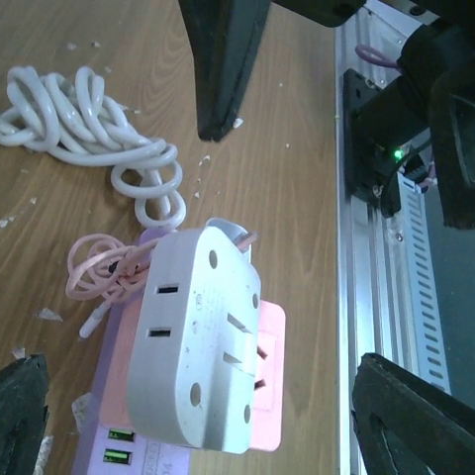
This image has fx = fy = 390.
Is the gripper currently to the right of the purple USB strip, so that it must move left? Yep
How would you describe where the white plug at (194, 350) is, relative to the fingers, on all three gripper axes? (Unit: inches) Roughly 0.1 inches left, 0.0 inches up and 0.4 inches forward.
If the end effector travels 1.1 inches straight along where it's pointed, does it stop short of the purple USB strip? Yep
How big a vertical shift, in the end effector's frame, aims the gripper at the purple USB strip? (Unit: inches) Shift 3.8 inches down to line up.
